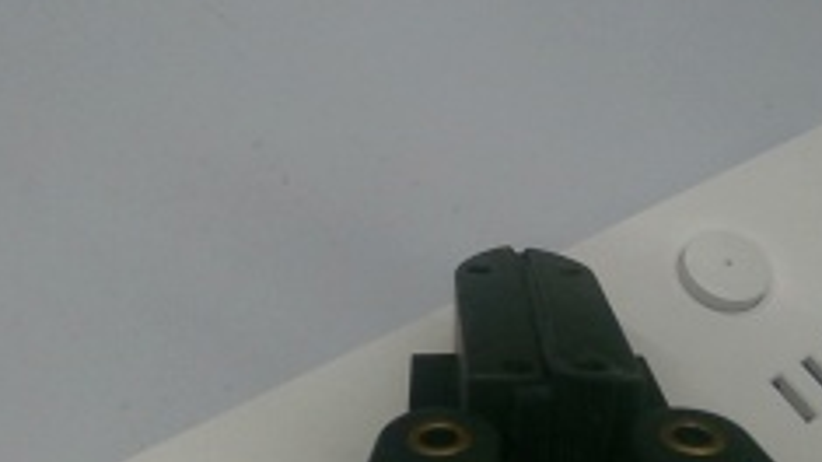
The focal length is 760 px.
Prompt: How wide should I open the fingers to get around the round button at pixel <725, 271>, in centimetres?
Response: 1.5 cm

